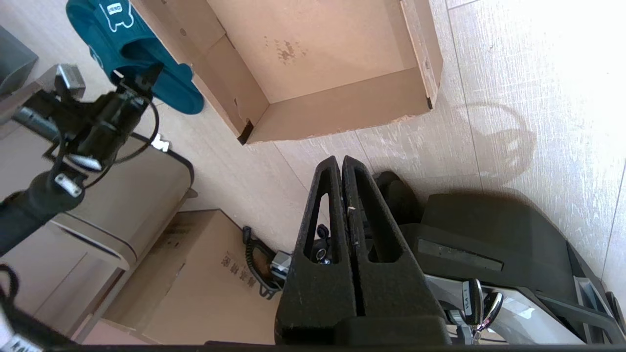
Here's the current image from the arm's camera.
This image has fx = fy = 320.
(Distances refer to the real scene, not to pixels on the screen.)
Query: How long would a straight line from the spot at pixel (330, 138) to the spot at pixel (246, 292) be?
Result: 75.0 centimetres
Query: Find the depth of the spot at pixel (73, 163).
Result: 48.3 centimetres
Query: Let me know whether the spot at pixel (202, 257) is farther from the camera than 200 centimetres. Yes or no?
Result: no
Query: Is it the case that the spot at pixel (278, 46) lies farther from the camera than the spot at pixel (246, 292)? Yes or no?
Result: no
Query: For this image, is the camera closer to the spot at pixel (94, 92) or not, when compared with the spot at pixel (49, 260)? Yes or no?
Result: yes
